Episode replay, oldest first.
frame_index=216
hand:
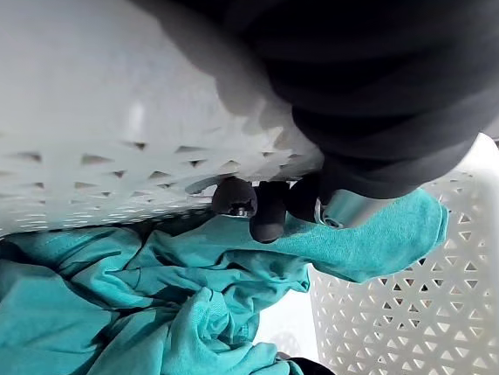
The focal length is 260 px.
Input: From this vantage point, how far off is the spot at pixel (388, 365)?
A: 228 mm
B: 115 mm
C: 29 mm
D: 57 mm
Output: A
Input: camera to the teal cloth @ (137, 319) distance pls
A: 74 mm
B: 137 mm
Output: B
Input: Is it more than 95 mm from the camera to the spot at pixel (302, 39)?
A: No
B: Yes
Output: A
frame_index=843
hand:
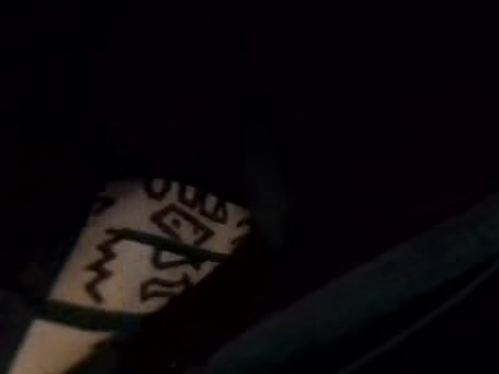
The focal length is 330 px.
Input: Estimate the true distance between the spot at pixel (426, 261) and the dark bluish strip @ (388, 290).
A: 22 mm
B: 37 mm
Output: A
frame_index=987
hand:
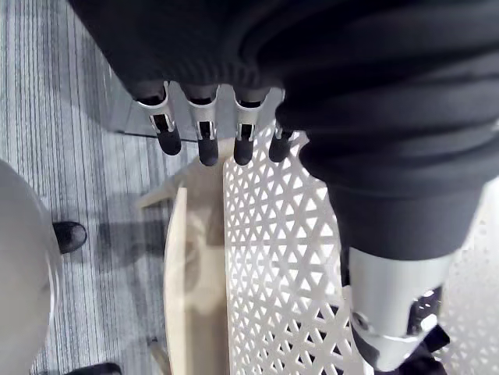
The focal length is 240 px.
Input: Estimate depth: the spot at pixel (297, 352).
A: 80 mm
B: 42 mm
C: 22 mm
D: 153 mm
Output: D
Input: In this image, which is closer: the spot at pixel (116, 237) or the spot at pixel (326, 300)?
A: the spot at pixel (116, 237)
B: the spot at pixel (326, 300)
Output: B
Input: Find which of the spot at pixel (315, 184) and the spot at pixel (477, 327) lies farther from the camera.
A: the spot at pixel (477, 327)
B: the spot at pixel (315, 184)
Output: A
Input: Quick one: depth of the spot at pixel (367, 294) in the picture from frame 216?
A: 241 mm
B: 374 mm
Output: A
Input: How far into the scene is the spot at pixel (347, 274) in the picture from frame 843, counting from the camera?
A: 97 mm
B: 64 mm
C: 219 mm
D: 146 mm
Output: D
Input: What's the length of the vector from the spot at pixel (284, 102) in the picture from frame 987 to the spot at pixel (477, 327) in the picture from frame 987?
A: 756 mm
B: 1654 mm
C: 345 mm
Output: C
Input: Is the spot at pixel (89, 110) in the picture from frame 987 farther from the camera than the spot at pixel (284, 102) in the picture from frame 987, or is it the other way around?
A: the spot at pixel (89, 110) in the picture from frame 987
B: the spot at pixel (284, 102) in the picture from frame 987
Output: A
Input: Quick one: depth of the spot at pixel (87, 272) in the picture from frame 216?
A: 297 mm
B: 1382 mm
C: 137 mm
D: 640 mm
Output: C
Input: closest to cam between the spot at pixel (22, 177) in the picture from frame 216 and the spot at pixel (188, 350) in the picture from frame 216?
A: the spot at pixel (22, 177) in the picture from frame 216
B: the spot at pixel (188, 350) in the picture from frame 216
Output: A
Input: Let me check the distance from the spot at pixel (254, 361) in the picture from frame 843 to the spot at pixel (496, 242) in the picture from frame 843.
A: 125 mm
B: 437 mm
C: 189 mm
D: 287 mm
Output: A
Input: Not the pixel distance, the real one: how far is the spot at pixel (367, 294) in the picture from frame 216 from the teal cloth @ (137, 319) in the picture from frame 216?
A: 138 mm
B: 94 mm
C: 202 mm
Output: C
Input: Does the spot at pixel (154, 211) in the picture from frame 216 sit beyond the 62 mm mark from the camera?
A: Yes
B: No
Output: A
